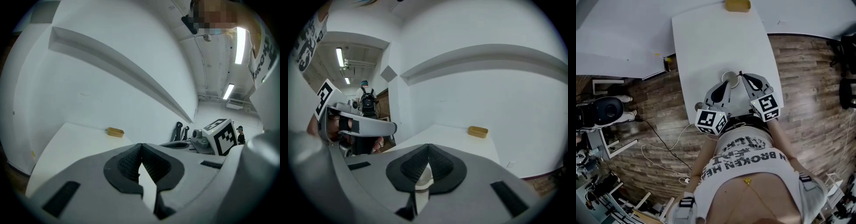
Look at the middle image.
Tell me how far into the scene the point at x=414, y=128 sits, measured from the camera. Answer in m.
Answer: ~1.095 m.
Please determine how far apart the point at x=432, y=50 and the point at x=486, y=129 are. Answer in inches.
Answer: ~36.7 in.
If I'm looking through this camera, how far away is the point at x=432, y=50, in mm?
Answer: ~551 mm.
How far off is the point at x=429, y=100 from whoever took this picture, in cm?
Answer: ~84.3 cm.
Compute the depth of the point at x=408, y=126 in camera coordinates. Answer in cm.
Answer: ~108.5 cm.
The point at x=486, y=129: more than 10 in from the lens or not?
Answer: Yep.
